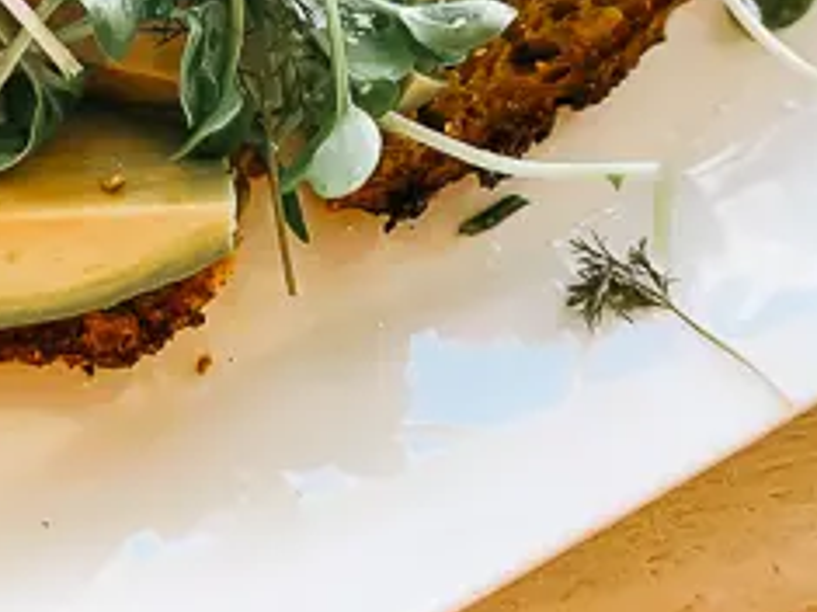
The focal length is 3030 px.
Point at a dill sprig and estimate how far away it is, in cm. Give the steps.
Pixel: (637, 297)
Edge pixels: (568, 252), (790, 398)
Size in the image = √((790 - 568)² + (398 - 252)²) = 266 px
Real size ≈ 2.9 cm
Depth = focal length × real size / size in the image = 3030 × 2.9 / 266 = 33.0 cm
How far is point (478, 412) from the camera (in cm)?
32.8
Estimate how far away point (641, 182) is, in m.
0.350
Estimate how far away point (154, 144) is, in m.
0.311
